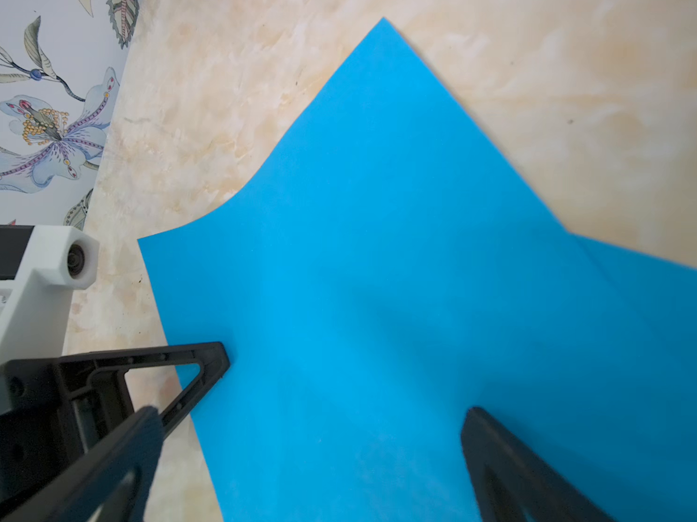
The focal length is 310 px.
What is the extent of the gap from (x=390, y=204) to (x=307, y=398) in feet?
0.278

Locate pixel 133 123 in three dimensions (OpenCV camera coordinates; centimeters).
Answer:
(-25.3, -15.2, 33.9)

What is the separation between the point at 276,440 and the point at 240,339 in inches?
2.05

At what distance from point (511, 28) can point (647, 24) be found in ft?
0.113

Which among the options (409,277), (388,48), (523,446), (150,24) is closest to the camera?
(523,446)

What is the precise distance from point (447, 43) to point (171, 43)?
31.7 centimetres

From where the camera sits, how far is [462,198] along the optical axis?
4.38 inches

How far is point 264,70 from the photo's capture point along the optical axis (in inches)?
7.71

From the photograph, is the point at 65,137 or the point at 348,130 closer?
the point at 348,130

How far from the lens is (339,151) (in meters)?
0.146

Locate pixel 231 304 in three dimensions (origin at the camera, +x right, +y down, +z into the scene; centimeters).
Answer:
(-6.9, 2.4, 17.8)

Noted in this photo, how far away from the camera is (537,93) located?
0.341 feet

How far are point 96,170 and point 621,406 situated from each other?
0.603m

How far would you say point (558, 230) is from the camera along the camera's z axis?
9.5 centimetres

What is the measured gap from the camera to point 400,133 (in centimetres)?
12.9

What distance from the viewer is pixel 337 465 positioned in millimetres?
124

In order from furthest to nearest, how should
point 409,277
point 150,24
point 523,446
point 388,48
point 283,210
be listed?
point 150,24 > point 283,210 > point 388,48 > point 409,277 > point 523,446

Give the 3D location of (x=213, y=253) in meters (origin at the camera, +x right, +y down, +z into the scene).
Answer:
(-0.089, -0.005, 0.197)

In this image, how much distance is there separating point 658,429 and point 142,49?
51.9cm

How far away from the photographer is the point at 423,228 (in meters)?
0.118

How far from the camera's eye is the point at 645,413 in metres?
0.081

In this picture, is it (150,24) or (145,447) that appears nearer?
(145,447)
